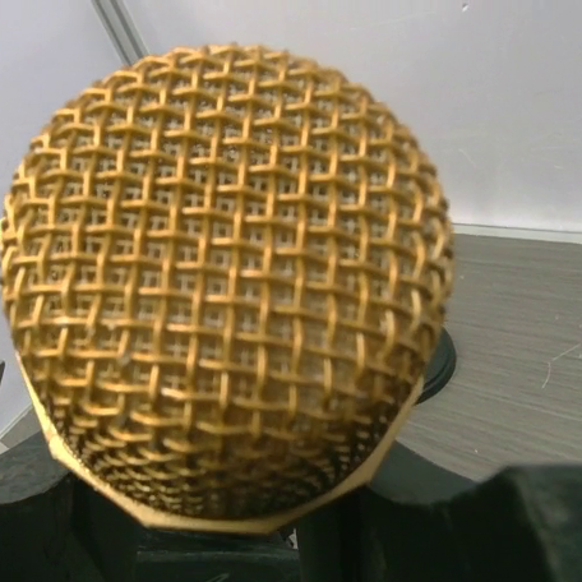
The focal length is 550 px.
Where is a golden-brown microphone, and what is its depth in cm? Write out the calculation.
Position in the image: (222, 236)
Edges: (1, 289), (449, 289)
Span in pixels = 449 - 1 = 448 px
True span ≈ 5.3 cm
Distance from the camera = focal length * true span / span in pixels = 550 * 5.3 / 448 = 6.5 cm
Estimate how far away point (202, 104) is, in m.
0.066
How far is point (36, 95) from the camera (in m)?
0.733
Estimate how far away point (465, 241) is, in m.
0.581
